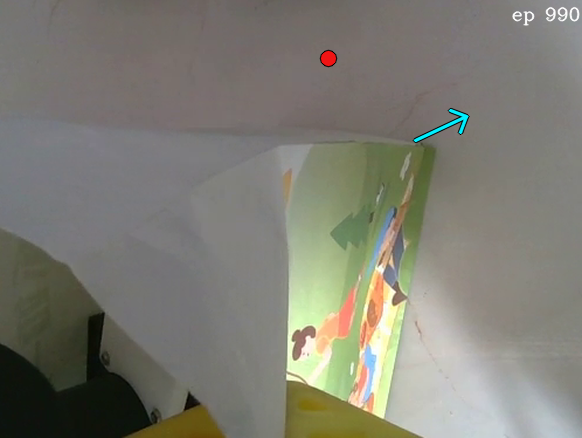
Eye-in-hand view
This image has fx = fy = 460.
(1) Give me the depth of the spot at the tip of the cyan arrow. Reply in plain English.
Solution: About 26.9 centimetres.
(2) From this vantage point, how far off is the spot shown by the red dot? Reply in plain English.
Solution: It's 29.8 centimetres away.
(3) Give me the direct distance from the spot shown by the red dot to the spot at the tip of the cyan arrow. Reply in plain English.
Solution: Approximately 9.2 centimetres.
